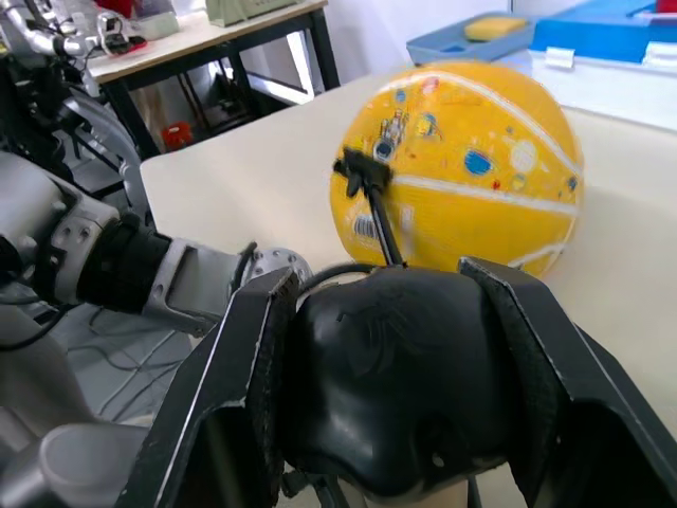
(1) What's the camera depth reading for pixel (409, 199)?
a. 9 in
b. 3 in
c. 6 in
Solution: a.
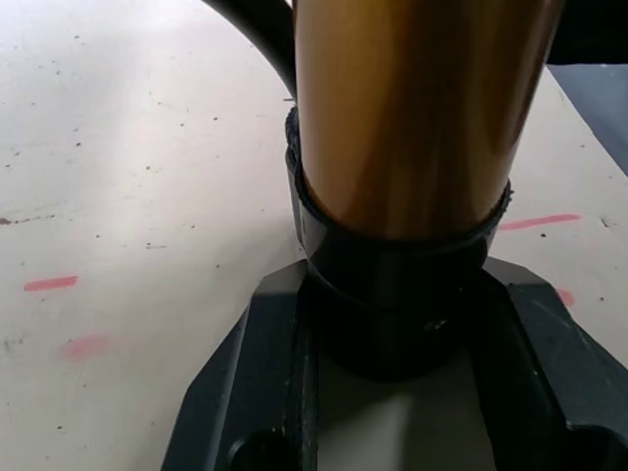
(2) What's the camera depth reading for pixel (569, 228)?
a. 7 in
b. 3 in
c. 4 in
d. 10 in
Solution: c.
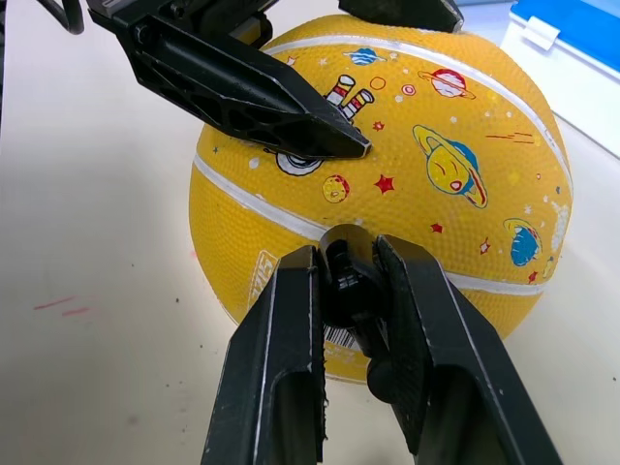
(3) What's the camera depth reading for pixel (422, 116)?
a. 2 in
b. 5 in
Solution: b.
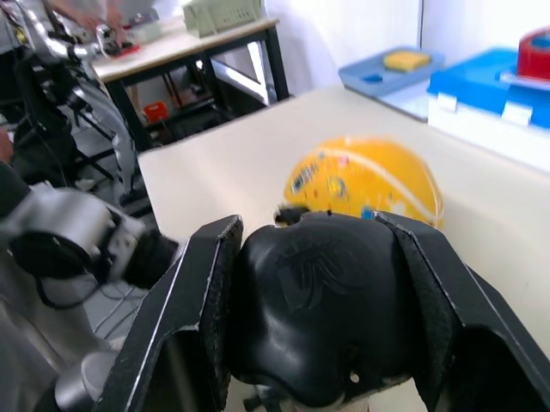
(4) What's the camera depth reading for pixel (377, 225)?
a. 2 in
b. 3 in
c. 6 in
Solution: b.
